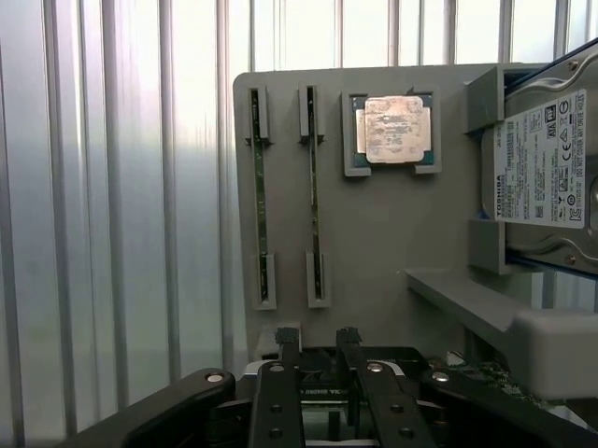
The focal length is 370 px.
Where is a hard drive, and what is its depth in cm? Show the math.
Pixel: (538, 153)
Edge pixels: (539, 71), (539, 264)
Span in pixels = 264 - 71 = 193 px
True span ≈ 10.4 cm
Distance from the camera = focal length * true span / span in pixels = 370 * 10.4 / 193 = 19.9 cm
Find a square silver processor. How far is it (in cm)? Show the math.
Pixel: (397, 120)
Edge pixels: (364, 129), (430, 129)
Span in pixels = 430 - 364 = 66 px
True span ≈ 4.3 cm
Distance from the camera = focal length * true span / span in pixels = 370 * 4.3 / 66 = 24.1 cm
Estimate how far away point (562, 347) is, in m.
0.125
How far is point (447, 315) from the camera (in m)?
0.263
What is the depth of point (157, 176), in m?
0.261
